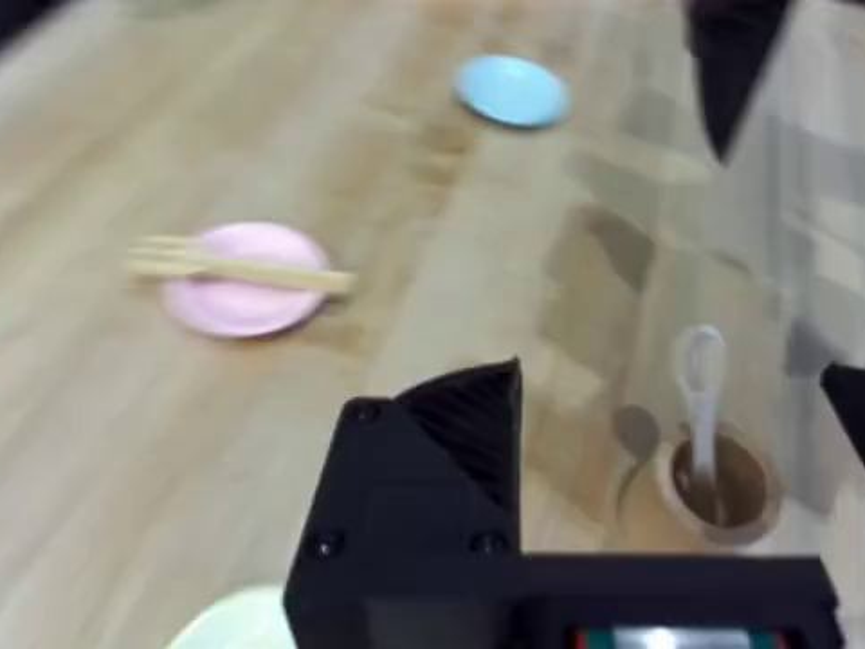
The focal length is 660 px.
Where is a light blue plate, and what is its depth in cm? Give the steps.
Location: (509, 89)
Opposite edges: (452, 80), (567, 103)
Span in pixels = √((567 − 452)² + (103 − 80)²) = 117 px
Physical span ≈ 9.0 cm
Depth = focal length × physical span ÷ span in pixels = 660 × 9.0 ÷ 117 = 50.8 cm
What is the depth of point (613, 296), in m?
0.411
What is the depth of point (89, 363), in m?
0.328
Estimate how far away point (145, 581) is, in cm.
27.7
